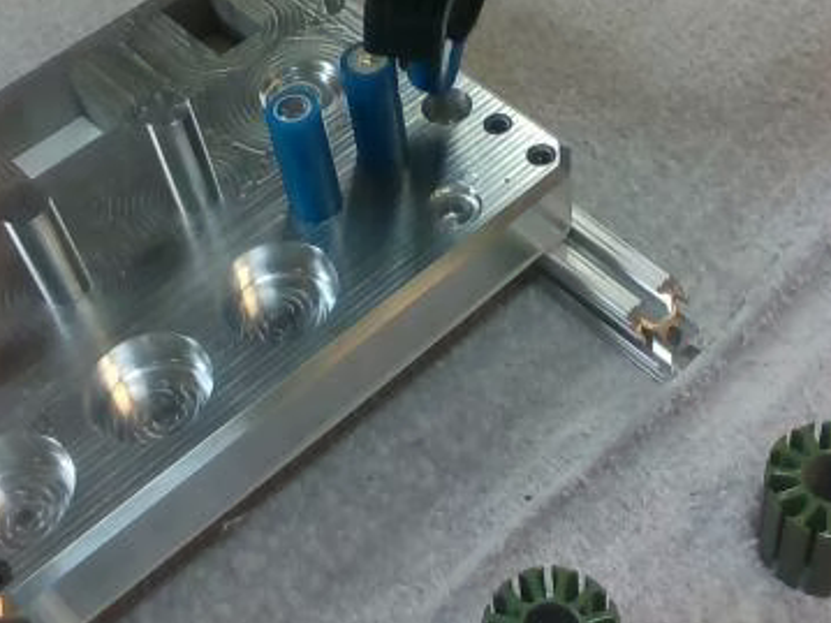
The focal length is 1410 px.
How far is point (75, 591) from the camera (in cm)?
41.4
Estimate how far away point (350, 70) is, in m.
0.451
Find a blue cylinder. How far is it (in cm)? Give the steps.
Location: (295, 112)
Edges: (287, 85), (318, 221)
Size in the image = sqrt((318 - 287)**2 + (221 - 85)**2) = 139 px
Real size ~ 4.8 cm
Depth = focal length * real size / size in the image = 1410 * 4.8 / 139 = 48.7 cm
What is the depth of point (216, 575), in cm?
45.7
